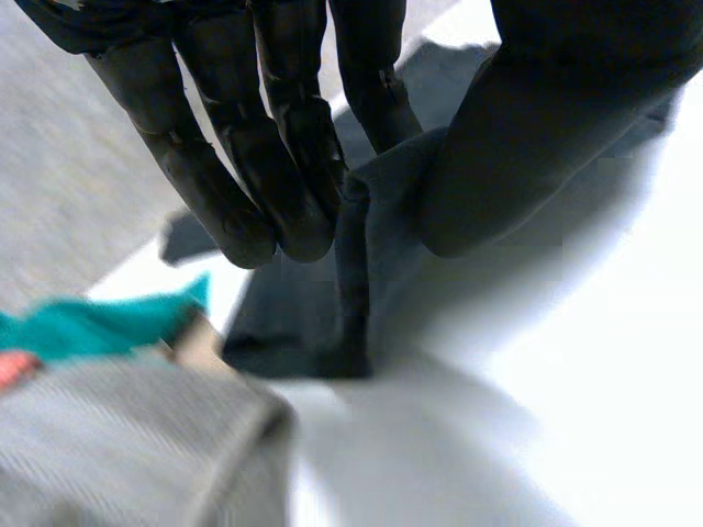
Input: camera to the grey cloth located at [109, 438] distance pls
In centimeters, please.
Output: Depth: 18.4 centimeters.
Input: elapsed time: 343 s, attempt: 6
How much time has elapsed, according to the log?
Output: 343 seconds
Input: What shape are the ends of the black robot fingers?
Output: Rounded
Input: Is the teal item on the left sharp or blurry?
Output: Blurry
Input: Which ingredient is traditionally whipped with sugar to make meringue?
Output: Egg whites
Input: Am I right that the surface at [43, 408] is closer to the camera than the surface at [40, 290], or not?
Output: Yes
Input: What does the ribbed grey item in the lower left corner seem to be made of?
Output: Knitted or woven fabric
